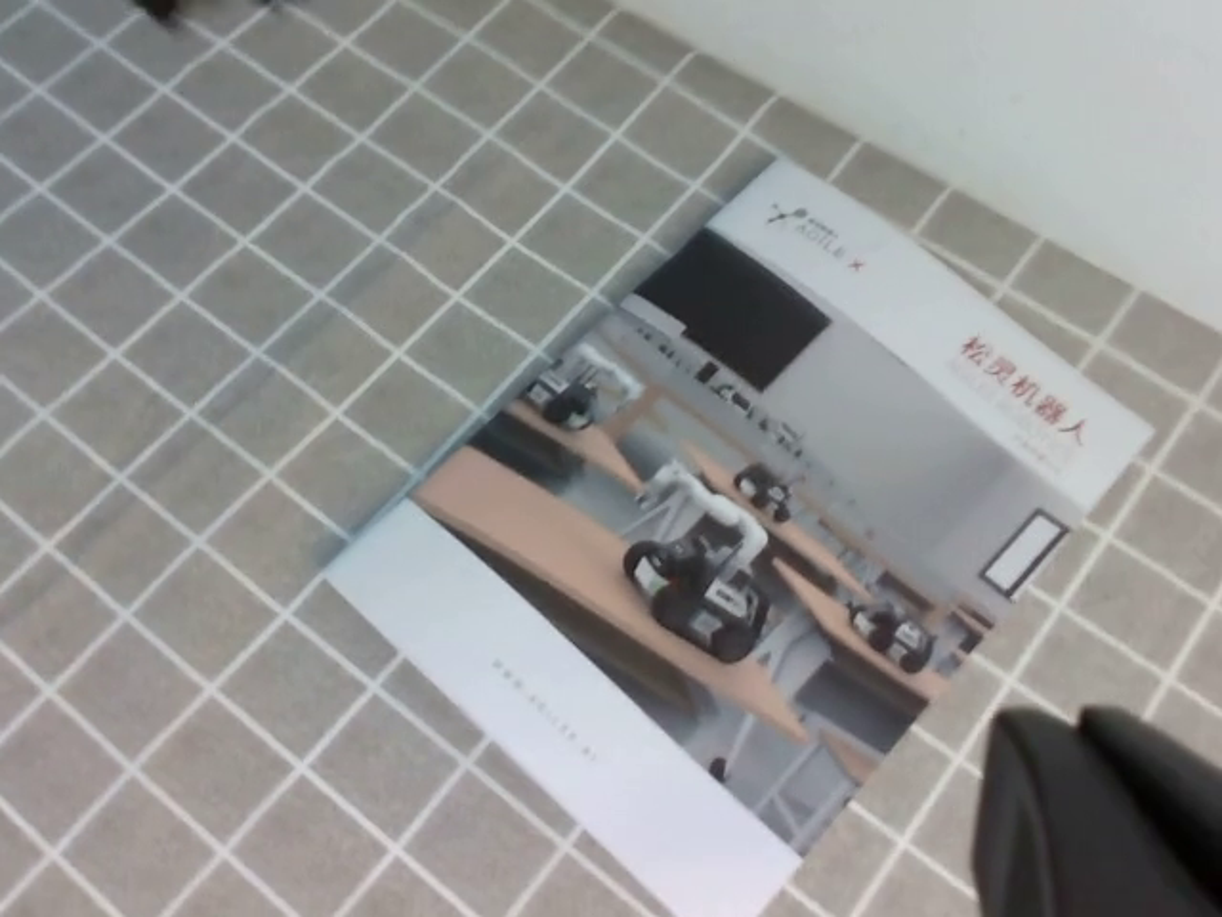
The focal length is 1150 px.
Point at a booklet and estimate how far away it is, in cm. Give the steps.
Pixel: (728, 539)
Edges: (523, 767), (942, 263)
Size in the image = sqrt((942 - 523)**2 + (767 - 263)**2) = 655 px
True size ~ 28.4 cm
Depth = focal length * true size / size in the image = 1150 * 28.4 / 655 = 49.9 cm
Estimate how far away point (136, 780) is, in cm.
43.2
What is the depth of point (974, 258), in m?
0.523
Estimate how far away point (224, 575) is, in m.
0.462
